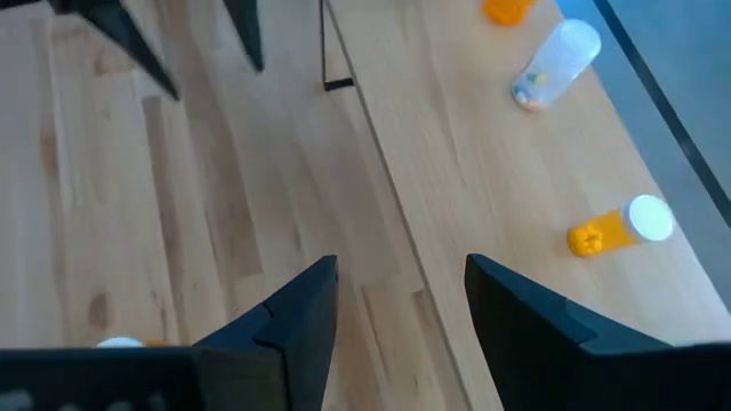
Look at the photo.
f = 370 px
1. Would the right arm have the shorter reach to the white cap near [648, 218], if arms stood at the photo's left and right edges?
yes
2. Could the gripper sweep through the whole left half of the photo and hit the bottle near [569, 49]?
no
